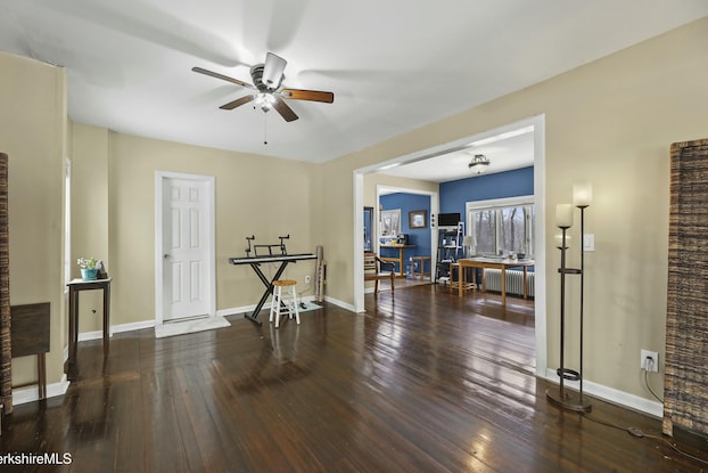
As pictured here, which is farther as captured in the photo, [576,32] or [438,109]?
[438,109]

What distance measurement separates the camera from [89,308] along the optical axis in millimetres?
3667

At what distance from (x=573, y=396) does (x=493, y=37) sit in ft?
8.98

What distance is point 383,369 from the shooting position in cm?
284

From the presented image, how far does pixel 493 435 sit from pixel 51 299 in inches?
134

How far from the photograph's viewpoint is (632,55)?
222cm

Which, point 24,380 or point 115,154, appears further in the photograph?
point 115,154

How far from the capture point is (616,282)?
2316 mm

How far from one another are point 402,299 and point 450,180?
3.63 metres

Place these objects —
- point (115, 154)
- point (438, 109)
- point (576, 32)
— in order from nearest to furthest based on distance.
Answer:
point (576, 32), point (438, 109), point (115, 154)

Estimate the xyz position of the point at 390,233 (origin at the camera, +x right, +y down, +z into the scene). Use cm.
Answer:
(119, -12, 982)

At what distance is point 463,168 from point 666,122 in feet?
14.4

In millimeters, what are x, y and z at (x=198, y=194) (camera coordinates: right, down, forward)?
(-2412, -656, 4644)

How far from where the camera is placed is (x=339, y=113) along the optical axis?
11.3ft

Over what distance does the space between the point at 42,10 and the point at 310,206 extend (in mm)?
4138

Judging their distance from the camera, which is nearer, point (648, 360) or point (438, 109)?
point (648, 360)

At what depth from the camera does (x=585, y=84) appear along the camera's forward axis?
2451mm

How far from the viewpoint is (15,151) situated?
2.28 metres

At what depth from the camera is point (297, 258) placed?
15.0 feet

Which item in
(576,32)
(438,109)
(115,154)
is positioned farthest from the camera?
(115,154)

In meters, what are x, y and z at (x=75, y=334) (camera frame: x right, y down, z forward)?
(-2.90, 1.02, 3.09)

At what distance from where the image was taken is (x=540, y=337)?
271cm

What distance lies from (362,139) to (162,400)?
3748mm
